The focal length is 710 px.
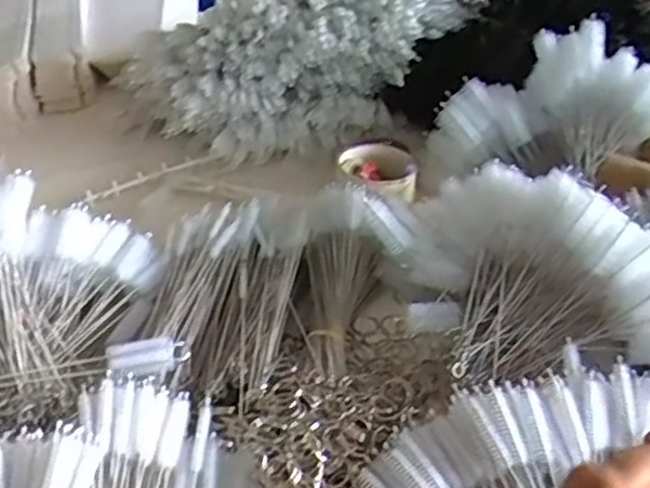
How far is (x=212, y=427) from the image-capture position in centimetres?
52.9

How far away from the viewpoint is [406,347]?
0.629 meters

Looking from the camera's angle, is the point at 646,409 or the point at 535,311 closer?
the point at 646,409

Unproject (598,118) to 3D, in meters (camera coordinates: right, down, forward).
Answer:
(0.270, -0.124, 0.703)

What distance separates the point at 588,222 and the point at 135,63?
562 millimetres

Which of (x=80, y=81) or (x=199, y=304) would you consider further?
(x=80, y=81)

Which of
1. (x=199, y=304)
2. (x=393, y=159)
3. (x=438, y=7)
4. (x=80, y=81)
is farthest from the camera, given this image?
(x=80, y=81)

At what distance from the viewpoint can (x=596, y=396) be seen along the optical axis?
0.502 m

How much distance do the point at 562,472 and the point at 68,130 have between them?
752 millimetres

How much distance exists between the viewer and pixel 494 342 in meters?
0.554

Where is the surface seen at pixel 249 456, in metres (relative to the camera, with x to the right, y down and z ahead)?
(-0.054, 0.151, 0.504)

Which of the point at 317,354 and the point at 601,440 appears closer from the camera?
the point at 601,440

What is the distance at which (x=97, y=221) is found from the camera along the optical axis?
2.163 ft

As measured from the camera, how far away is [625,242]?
57.0 centimetres

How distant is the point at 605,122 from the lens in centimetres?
70.3

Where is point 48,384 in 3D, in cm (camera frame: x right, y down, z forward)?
(-21.5, 10.9, 55.0)

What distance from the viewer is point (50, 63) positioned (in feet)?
3.150

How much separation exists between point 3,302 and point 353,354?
29.7 cm

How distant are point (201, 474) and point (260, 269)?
0.206 m

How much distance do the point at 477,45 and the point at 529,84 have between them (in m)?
0.087

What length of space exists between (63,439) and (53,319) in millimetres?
170

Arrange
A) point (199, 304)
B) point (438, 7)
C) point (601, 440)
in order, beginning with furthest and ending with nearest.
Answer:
1. point (438, 7)
2. point (199, 304)
3. point (601, 440)

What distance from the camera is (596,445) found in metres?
0.480
